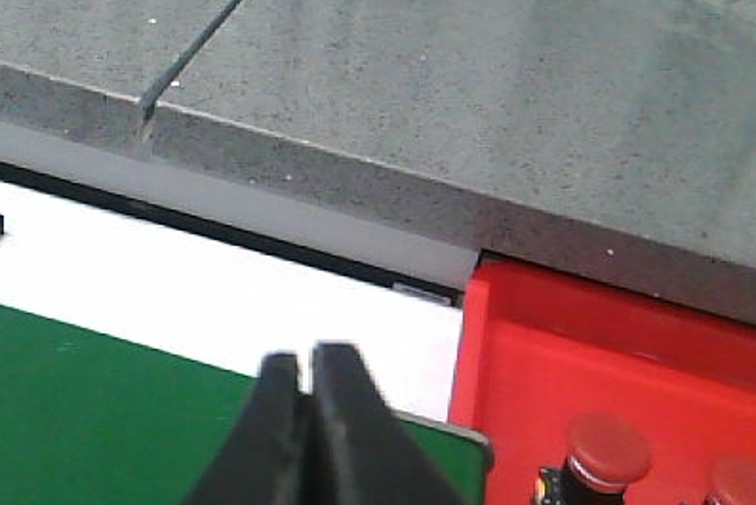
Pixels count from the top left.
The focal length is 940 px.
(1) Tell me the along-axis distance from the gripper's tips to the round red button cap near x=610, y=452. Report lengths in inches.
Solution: 9.8 inches
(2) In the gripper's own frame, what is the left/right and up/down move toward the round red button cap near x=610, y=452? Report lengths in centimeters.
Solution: right: 13.1 centimeters, down: 19.5 centimeters
